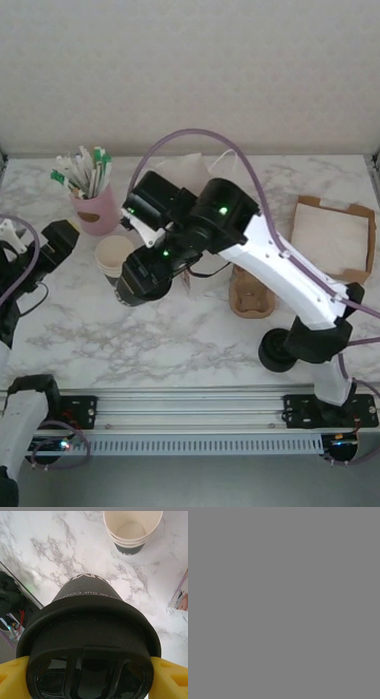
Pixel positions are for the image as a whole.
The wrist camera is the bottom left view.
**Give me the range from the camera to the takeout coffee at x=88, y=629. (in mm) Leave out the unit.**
71

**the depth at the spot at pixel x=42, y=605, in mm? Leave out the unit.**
432

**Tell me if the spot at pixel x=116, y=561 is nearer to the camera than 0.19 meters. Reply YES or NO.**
NO

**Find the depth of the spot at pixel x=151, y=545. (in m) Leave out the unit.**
0.364

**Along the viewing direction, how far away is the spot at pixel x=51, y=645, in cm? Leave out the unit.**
6.7

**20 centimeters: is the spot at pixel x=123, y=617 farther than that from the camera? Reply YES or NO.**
NO

